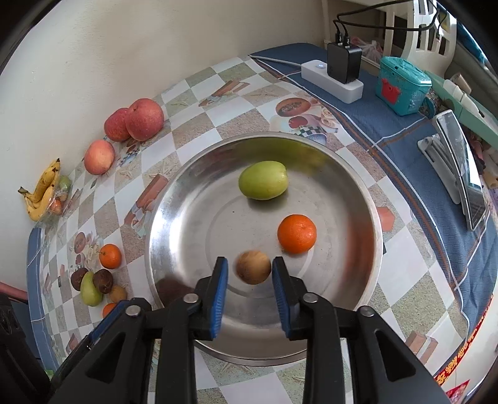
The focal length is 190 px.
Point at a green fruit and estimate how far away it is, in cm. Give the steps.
Position in the image: (263, 180)
Opposite edges: (238, 185), (287, 176)
Apparent size = √((287 - 238)² + (185 - 176)²) = 50 px
Actual size ≈ 5.0 cm
Depth = focal length × actual size / apparent size = 190 × 5.0 / 50 = 19.0 cm
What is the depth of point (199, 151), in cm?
24.4
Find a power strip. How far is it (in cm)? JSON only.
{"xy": [331, 81], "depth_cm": 22.9}
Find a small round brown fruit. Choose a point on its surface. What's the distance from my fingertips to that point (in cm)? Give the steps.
Where the fingertips would meet: at (249, 266), depth ≈ 12.9 cm
Small round brown fruit: at (254, 268), depth ≈ 11.5 cm
Forward = object depth - fingertip depth = 11.5 - 12.9 = -1.4 cm
Right of the fingertips ≈ 0.3 cm
Down from the fingertips ≈ -0.3 cm
Straight-line distance = √(forward² + right² + down²) = √((-1.4)² + 0.3² + (-0.3)²) = 1.5 cm
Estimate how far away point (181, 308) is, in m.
0.070
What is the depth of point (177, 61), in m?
0.313
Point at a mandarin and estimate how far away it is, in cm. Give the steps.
Position in the image: (297, 233)
Opposite edges: (297, 213), (297, 255)
Apparent size = 255 - 213 = 42 px
Actual size ≈ 3.7 cm
Depth = focal length × actual size / apparent size = 190 × 3.7 / 42 = 16.7 cm
